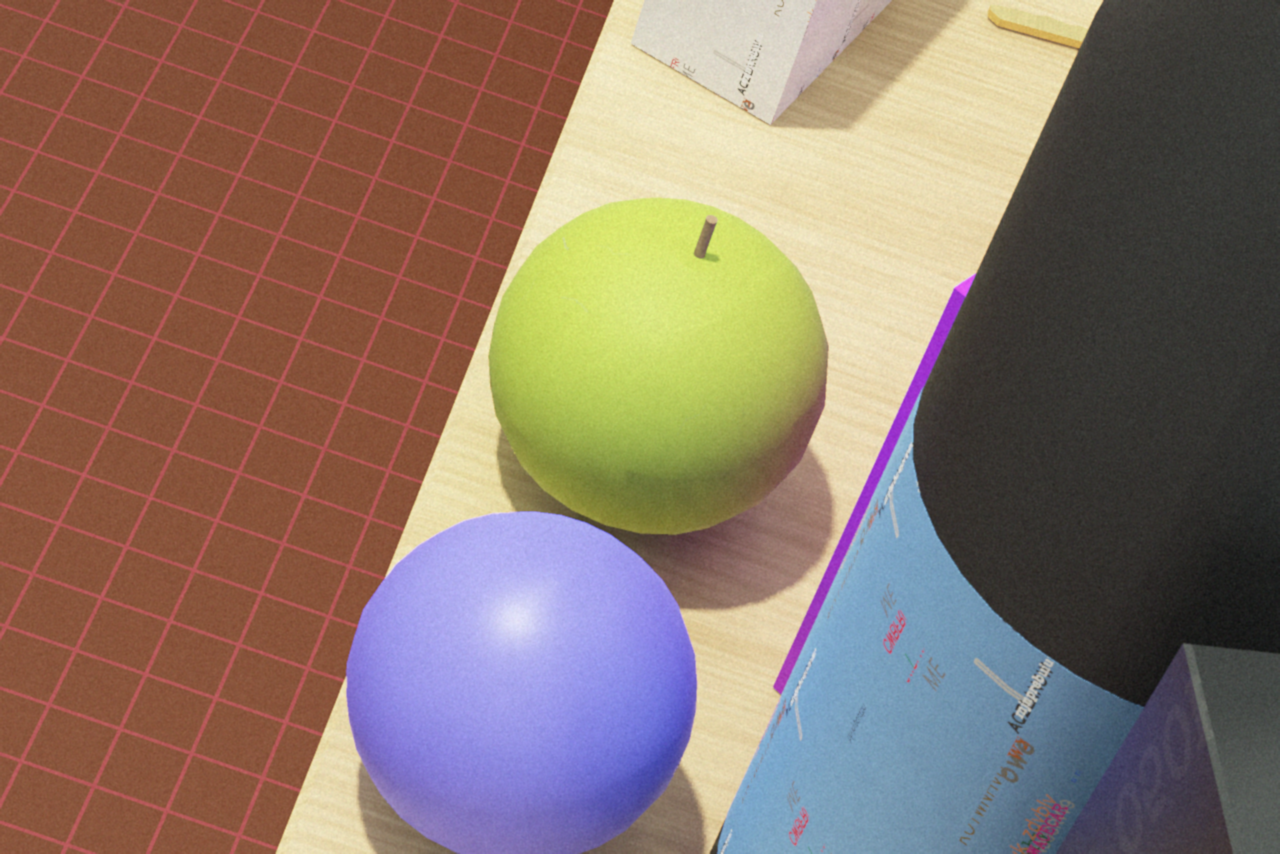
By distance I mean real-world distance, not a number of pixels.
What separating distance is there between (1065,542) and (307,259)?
164.6 cm

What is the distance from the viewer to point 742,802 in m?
0.525

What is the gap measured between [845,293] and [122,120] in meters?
1.444

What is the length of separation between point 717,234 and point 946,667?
0.606 ft

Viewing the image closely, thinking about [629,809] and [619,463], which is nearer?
[629,809]

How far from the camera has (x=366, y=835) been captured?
0.571 meters

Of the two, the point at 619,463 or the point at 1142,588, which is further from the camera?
the point at 619,463

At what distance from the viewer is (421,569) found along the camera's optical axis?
0.546 metres

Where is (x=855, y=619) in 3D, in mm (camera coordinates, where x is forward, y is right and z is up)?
(472, 34, -31)

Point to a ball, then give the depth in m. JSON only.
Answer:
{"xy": [521, 686], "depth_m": 0.529}

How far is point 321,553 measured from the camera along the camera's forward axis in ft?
6.102

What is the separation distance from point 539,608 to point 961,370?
0.125 meters

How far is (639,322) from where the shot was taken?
59.6 centimetres

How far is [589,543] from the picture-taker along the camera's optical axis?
549mm

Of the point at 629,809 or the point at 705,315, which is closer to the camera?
the point at 629,809

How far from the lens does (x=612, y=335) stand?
596 mm

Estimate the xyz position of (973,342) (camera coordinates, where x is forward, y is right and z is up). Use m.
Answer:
(0.432, 0.049, 0.012)

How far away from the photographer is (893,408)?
68.8 centimetres
